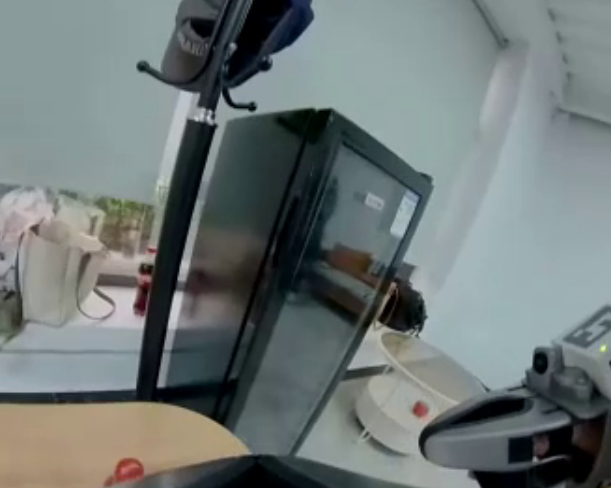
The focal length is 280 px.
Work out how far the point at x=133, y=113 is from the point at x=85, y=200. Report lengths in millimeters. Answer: 537 millimetres
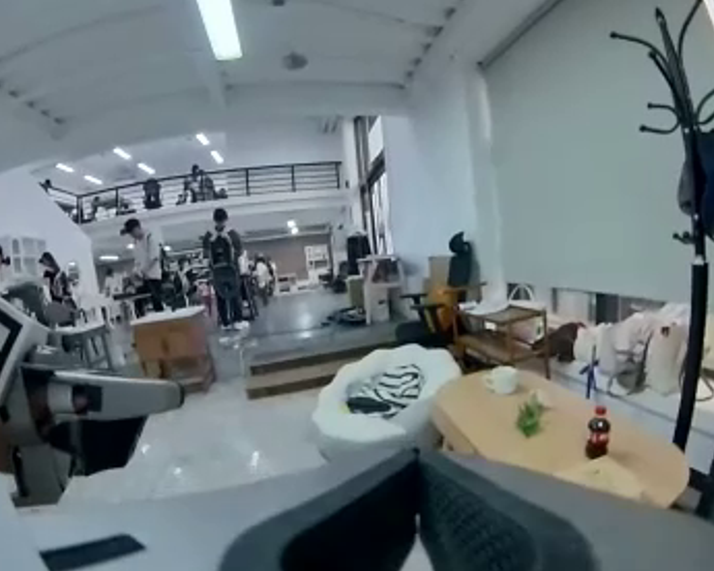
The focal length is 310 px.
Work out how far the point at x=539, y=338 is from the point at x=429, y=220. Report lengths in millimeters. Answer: 1782 millimetres
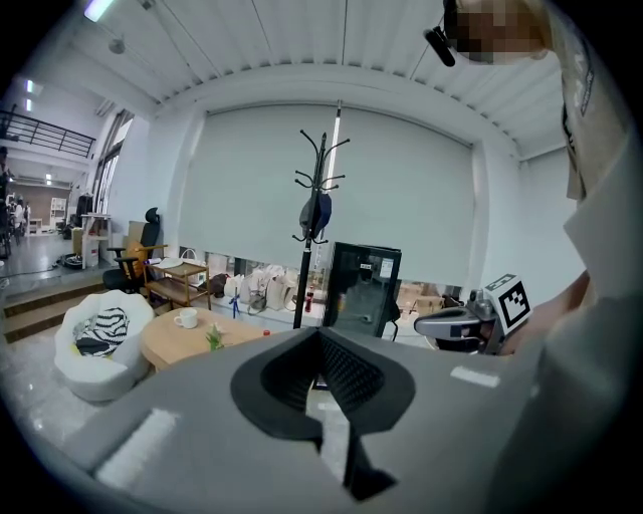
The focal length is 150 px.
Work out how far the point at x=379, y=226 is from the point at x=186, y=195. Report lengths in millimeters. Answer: 2234 millimetres
